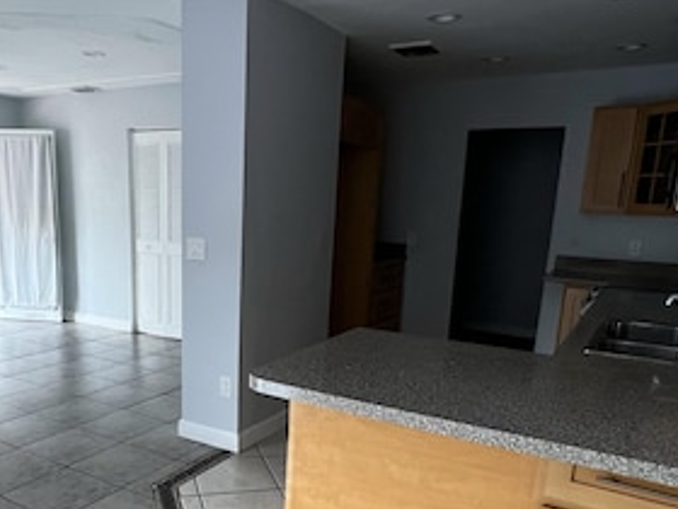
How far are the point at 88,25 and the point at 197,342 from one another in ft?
6.64

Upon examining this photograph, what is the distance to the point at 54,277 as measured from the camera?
6.29 m

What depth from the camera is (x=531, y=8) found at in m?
3.52

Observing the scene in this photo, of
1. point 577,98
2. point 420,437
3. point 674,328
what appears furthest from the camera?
point 577,98

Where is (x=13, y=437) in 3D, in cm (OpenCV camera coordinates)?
(-191, 107, 328)

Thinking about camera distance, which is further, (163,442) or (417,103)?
(417,103)

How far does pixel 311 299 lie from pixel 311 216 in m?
0.51

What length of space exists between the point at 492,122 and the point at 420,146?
627mm

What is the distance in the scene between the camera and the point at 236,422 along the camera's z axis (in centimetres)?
332

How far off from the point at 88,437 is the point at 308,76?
2.43m

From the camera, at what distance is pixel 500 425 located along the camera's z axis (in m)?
1.51

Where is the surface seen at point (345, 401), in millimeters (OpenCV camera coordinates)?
(6, 405, 1662)

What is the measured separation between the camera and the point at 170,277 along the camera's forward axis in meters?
5.88

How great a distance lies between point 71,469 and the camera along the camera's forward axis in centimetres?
293

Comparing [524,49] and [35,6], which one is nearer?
[35,6]

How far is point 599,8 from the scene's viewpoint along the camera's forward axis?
11.6 ft

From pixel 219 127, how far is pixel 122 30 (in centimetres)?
127

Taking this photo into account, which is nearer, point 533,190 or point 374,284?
point 374,284

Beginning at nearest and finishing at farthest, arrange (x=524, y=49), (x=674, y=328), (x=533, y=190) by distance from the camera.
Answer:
(x=674, y=328), (x=524, y=49), (x=533, y=190)

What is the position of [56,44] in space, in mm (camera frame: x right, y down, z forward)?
(-1995, -1430, 4339)

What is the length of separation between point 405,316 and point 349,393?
4.35 meters

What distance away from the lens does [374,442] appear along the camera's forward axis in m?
1.86

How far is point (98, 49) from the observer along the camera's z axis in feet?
14.8
